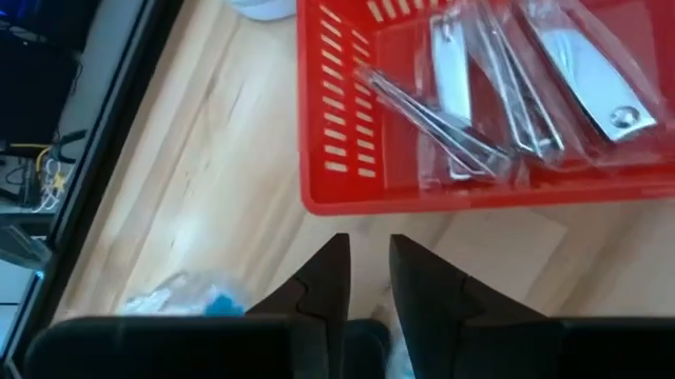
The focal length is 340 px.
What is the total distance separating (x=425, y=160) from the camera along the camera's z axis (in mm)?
164

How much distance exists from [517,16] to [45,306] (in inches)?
15.89

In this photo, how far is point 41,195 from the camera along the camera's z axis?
1.76 metres

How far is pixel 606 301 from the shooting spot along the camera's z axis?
0.13 m

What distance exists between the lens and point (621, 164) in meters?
0.13

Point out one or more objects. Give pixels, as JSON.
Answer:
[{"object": "red bin", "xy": [475, 195]}, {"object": "pale clear packet", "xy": [396, 362]}]

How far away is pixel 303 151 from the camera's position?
0.14 m

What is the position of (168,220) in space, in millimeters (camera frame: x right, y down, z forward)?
(-125, 20, 247)

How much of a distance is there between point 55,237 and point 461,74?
329mm

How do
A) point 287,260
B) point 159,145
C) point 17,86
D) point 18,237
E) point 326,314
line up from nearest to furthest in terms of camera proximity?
1. point 326,314
2. point 287,260
3. point 159,145
4. point 18,237
5. point 17,86

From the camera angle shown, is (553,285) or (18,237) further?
(18,237)

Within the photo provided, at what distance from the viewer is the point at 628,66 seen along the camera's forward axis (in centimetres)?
12.9

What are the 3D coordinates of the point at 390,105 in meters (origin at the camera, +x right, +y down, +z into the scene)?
(0.023, -0.040, 0.157)

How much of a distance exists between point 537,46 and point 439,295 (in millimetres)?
128

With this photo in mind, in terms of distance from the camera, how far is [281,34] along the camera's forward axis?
0.704 feet

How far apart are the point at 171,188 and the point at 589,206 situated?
0.25m

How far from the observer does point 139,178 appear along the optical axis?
265 mm

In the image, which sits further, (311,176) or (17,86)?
(17,86)
